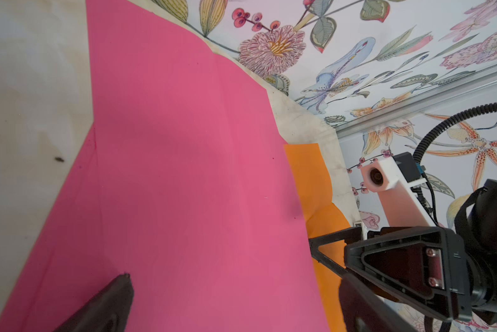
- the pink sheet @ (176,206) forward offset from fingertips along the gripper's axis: 0.040 meters
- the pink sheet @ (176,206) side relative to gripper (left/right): Left
